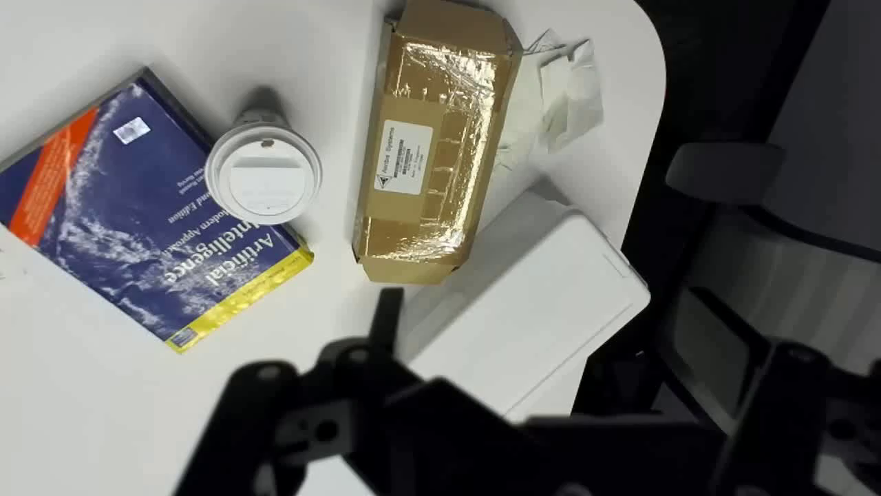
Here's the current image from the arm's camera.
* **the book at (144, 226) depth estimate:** 0.496 m.
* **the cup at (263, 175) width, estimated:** 0.090 m.
